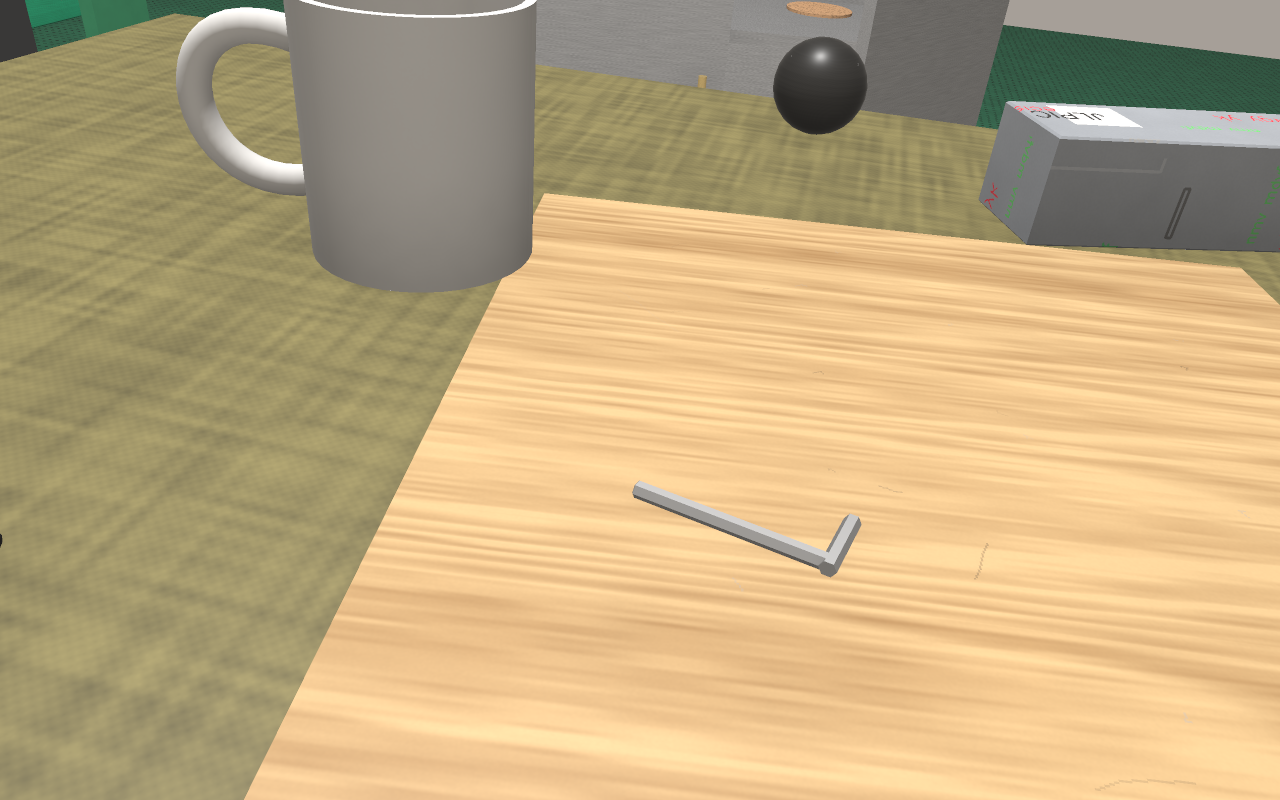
What's the length of the vector from the hex key near [756, 532] to the mug near [392, 132], in cm?
14.7
Kindly provide the distance between the surface at [311, 161] and the surface at [1272, 109]. (Unit: cm)
390.1
Where along the depth axis is the ball near [820, 85], counting from the camera, in cm?
42.1
From the camera's viewpoint, is the hex key near [756, 532] closer in than the surface at [84, 321]? True or false?
True
What's the 3D distance the surface at [635, 27] to the ball near [820, 85], in cm?
87.7
